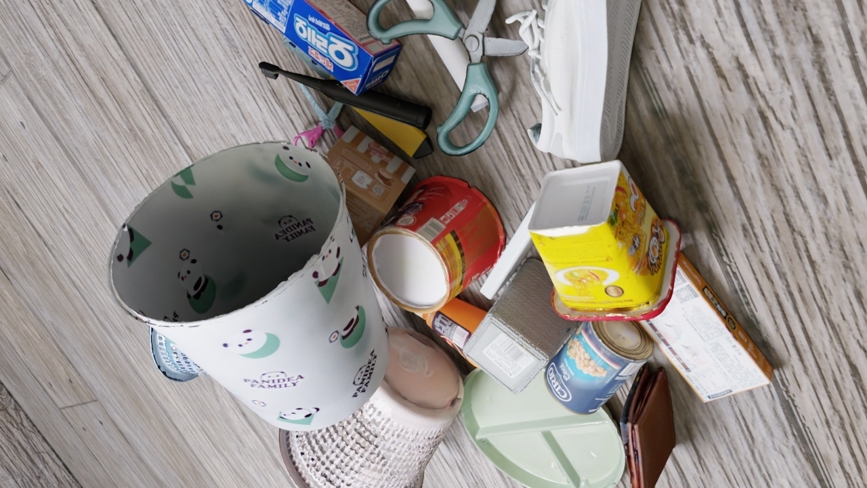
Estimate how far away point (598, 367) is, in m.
0.642
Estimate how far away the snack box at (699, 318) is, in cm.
62.9
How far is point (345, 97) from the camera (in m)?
0.684
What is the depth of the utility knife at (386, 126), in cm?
71.4
